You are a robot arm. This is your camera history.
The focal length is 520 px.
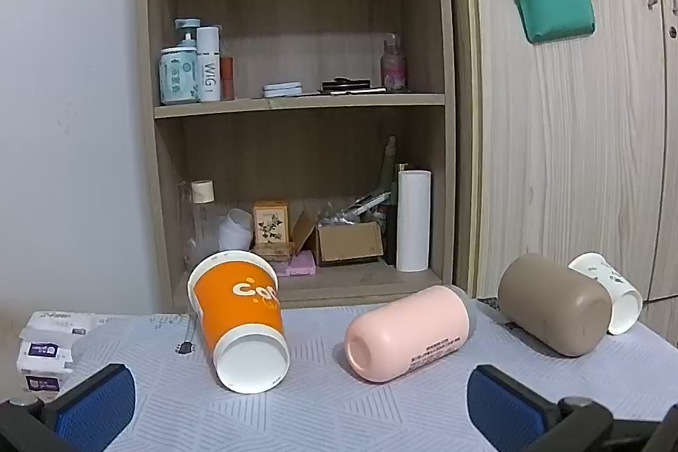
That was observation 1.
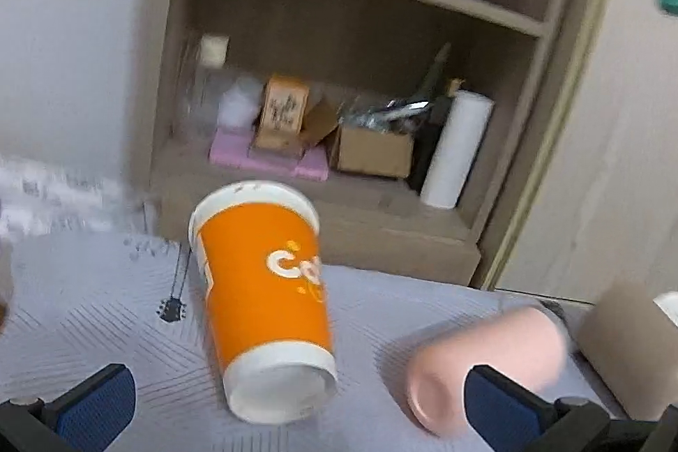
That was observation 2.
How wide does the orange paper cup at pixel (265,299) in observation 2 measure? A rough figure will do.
7 cm.
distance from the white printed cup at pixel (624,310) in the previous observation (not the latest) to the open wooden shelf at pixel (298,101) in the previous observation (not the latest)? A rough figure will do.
55 cm.
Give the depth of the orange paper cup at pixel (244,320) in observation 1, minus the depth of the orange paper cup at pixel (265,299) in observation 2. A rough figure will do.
14 cm.
